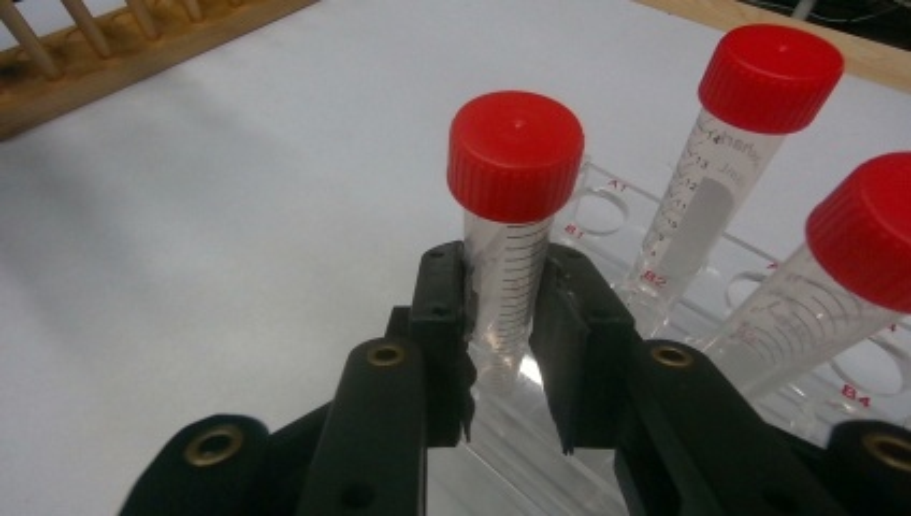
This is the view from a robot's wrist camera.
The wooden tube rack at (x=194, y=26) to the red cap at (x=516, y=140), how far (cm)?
33.8
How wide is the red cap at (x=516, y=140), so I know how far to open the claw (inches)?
0.6
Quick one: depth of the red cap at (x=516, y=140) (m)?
0.058
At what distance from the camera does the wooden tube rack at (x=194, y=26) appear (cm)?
30.8
